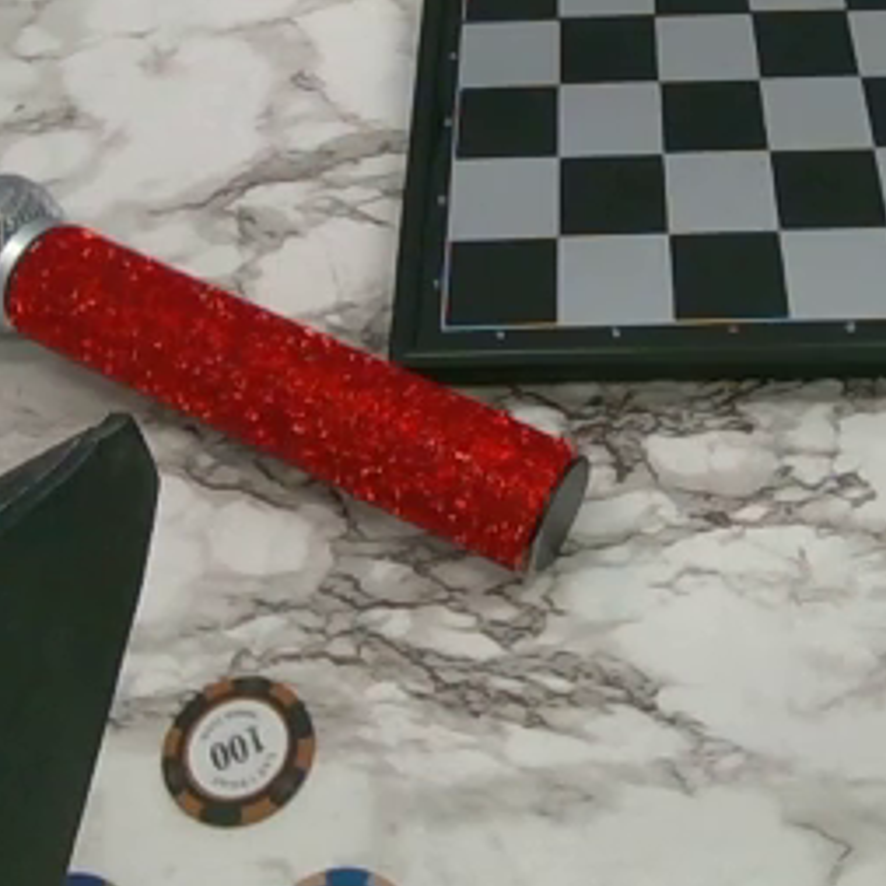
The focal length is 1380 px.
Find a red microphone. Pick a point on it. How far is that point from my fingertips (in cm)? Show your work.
Where the fingertips would meet: at (528, 466), depth ≈ 14.9 cm
Red microphone: at (246, 376), depth ≈ 39.5 cm
Ahead = object depth − fingertip depth = 39.5 − 14.9 = 24.6 cm
Right of the fingertips ≈ -9.2 cm
Down from the fingertips ≈ 0.5 cm
Total distance = √(ahead² + right² + down²) = √(24.6² + (-9.2)² + 0.5²) = 26.3 cm
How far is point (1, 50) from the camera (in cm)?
54.1
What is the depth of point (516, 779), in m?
0.35
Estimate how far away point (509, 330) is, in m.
0.42
